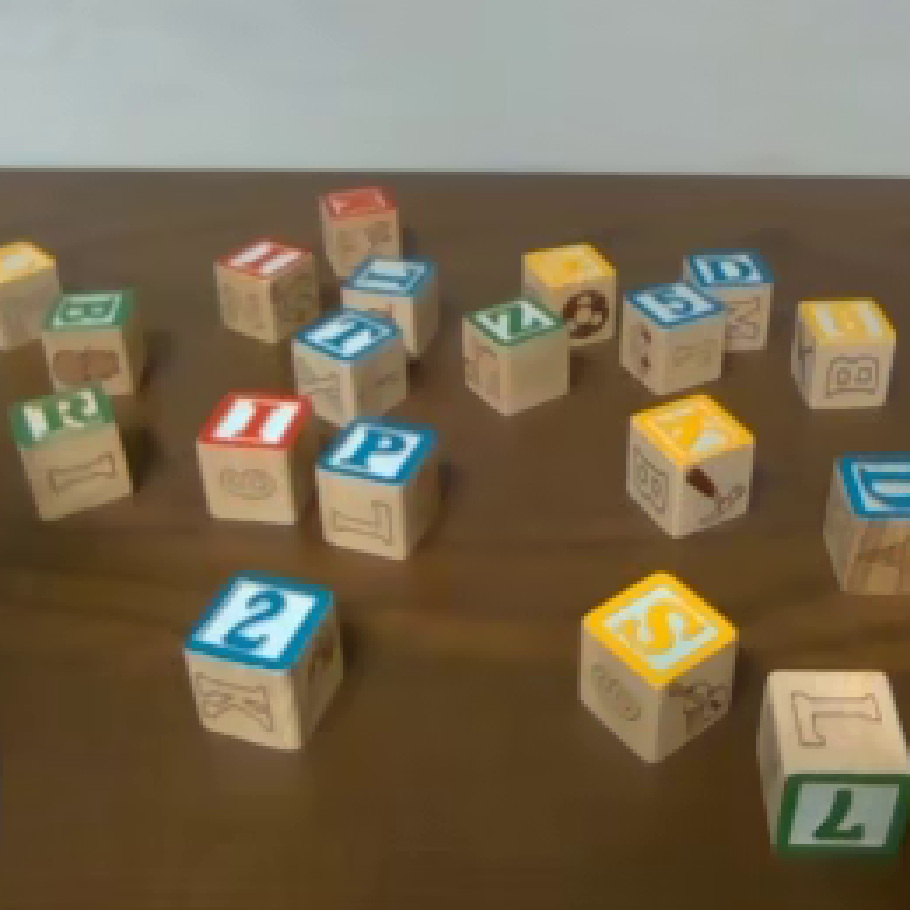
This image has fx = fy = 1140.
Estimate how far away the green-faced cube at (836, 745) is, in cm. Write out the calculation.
Actual size ~ 4.0 cm
Edge pixels: (836, 673), (836, 852)
Size in the image = 852 - 673 = 179 px
Depth = focal length * actual size / size in the image = 1140 * 4.0 / 179 = 25.5 cm
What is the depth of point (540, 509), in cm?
37.5
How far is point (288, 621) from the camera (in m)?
0.288
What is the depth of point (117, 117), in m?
0.607
